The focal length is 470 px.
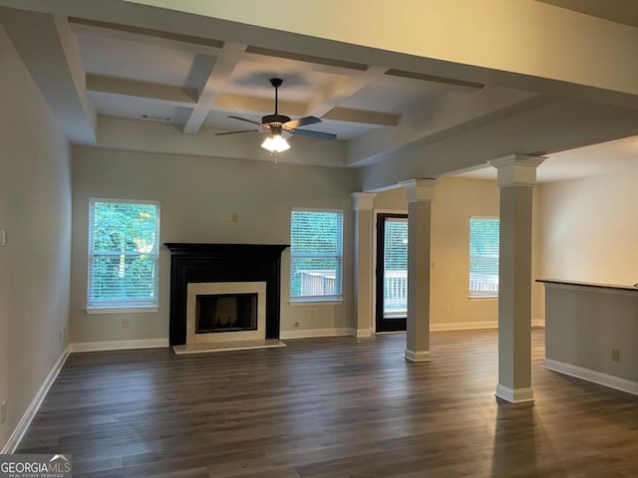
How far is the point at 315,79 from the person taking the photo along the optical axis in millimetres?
4473

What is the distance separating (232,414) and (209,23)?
3.13m

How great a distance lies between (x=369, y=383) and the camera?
193 inches

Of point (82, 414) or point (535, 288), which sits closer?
point (82, 414)

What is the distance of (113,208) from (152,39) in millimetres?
3627

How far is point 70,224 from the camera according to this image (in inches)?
234

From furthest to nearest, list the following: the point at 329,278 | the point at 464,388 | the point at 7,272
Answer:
the point at 329,278 > the point at 464,388 > the point at 7,272

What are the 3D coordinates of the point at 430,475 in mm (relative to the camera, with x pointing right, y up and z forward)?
(699, -1489, 2945)

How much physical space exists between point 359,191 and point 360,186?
0.08 m

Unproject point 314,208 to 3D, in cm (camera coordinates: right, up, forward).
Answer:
(-7, 48, 746)

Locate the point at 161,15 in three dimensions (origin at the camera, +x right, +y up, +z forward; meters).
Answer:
(-0.62, 0.88, 1.84)

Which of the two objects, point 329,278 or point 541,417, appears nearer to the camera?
point 541,417

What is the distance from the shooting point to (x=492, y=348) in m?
6.77

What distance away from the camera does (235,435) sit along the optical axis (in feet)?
11.5

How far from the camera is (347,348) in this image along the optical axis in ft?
21.8

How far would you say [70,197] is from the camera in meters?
5.87

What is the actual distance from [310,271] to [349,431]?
4.00m

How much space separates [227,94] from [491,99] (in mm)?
2665

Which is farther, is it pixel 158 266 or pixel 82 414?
pixel 158 266

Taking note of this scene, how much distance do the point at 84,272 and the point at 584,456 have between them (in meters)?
5.85

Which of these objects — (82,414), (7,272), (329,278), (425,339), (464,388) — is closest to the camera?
(7,272)

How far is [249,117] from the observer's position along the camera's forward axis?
5492 mm

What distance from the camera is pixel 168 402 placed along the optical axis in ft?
13.8
